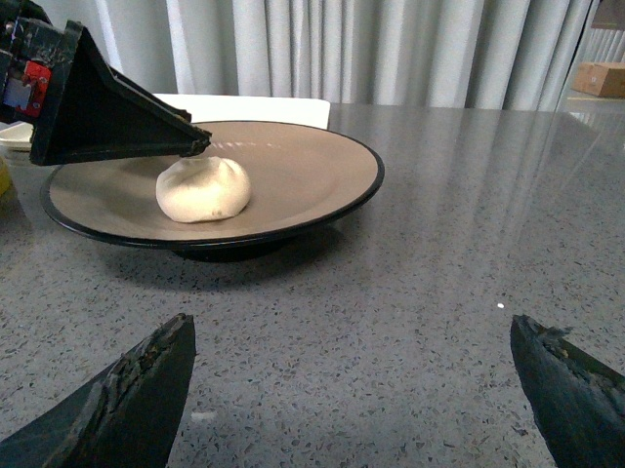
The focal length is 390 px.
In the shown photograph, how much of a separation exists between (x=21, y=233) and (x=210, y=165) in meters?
0.165

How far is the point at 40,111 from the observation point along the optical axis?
0.573 ft

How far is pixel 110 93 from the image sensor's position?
7.49 inches

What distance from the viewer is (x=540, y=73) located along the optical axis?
2.106 ft

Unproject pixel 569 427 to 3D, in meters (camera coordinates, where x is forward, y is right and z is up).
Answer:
(0.079, 0.053, -0.039)

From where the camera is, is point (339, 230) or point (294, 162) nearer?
point (339, 230)

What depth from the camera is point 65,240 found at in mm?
278

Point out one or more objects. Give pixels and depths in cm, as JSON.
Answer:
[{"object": "grey table", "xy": [439, 274], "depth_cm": 24.7}]

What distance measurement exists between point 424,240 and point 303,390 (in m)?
0.157

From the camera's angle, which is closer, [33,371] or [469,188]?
[33,371]

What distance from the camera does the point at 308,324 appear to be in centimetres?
20.6

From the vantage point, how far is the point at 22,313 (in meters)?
0.211

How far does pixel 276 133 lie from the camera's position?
0.352 meters

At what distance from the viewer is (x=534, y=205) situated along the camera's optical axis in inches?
13.41

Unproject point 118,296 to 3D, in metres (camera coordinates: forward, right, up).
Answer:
(0.224, -0.113, -0.034)

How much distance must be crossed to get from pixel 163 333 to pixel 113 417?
0.023m

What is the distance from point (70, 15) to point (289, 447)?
81.9 cm

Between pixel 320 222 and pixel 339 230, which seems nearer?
pixel 320 222
